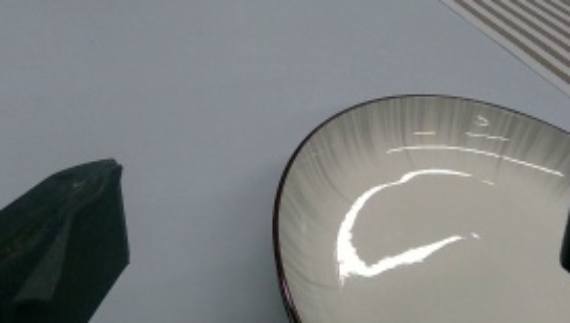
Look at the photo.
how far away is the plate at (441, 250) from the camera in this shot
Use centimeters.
20.2 cm or so.
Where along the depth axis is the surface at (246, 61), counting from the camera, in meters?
Somewhere near 0.308 m.
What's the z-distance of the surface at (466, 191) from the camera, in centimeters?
Roughly 22.4 cm from the viewpoint.
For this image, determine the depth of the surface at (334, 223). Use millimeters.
I'd say 195 mm.
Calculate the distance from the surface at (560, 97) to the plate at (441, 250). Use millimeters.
About 204 mm.
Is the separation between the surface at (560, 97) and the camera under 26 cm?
no
